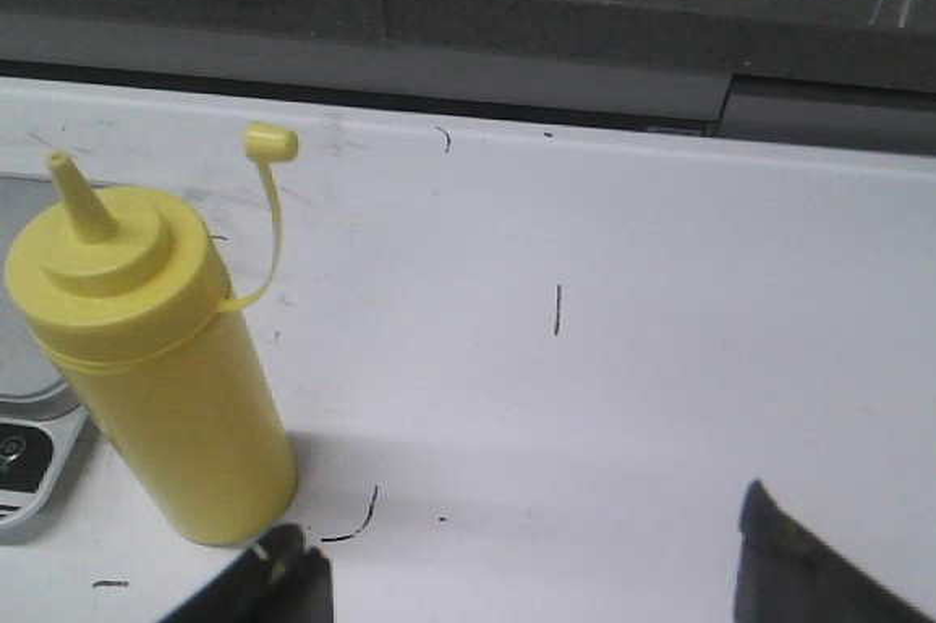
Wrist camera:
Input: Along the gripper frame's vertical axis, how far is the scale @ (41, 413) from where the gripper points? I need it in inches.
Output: Down 3.2in.
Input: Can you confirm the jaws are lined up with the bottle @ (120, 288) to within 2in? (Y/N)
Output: N.
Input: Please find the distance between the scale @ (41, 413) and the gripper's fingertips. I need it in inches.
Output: Roughly 13.1in.
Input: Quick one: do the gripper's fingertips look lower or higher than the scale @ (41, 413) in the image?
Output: Lower.
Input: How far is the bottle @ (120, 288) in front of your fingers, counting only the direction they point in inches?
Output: Roughly 5.1in.
